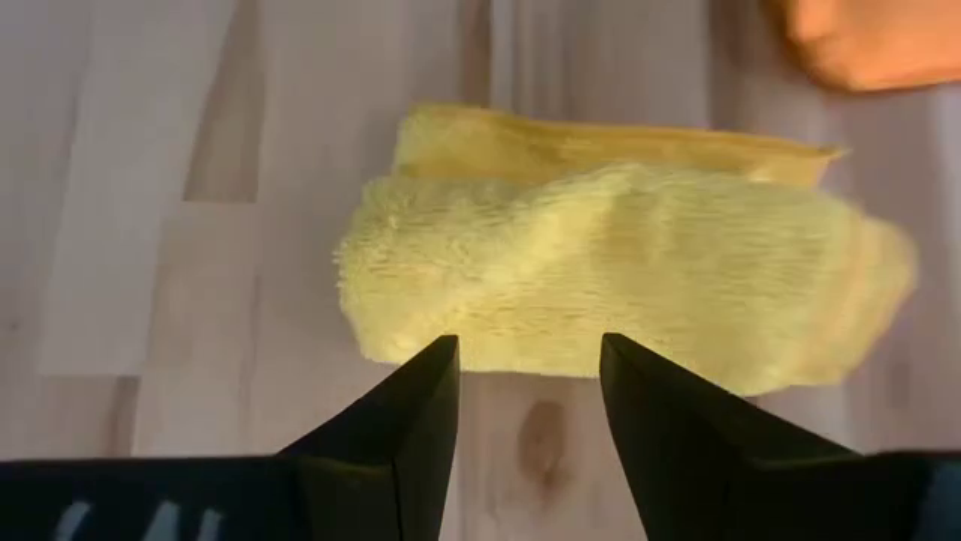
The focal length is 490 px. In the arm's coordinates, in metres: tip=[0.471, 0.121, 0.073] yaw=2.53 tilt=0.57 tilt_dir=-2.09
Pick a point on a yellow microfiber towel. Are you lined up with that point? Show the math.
Yellow microfiber towel: pixel (739, 271)
Going straight down, the gripper lands at: (530, 359)
Error right in the image ≈ 0.059 m
Error up in the image ≈ 0.024 m
Image right, in the arm's axes = (cos(yaw), sin(yaw)) = (cos(2.53), sin(2.53)) = (-0.819, 0.574)
Image up, in the arm's axes = (-sin(yaw), cos(yaw)) = (-0.574, -0.819)
Move = error right · image right + error up · image up = 0.059 · (-0.819, 0.574) + 0.024 · (-0.574, -0.819) = (-0.062, 0.014) m
New position = tip + move = (0.471, 0.121) + (-0.062, 0.014) = (0.409, 0.135) m
Length of the move = √((-0.062)² + 0.014²) = 0.064 m
Lined up (within 0.02 m)? 0.064 ≥ 0.02, so no
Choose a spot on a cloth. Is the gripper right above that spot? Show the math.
Cloth: pixel (876, 44)
Going straight down, the gripper lands at: (530, 359)
Error right in the image ≈ 0.129 m
Error up in the image ≈ 0.115 m
Image right, in the arm's axes = (cos(yaw), sin(yaw)) = (cos(2.53), sin(2.53)) = (-0.819, 0.574)
Image up, in the arm's axes = (-sin(yaw), cos(yaw)) = (-0.574, -0.819)
Move = error right · image right + error up · image up = 0.129 · (-0.819, 0.574) + 0.115 · (-0.574, -0.819) = (-0.172, -0.020) m
New position = tip + move = (0.471, 0.121) + (-0.172, -0.020) = (0.299, 0.101) m
Length of the move = √((-0.172)² + (-0.020)²) = 0.173 m
Lined up (within 0.02 m)? 0.173 ≥ 0.02, so no
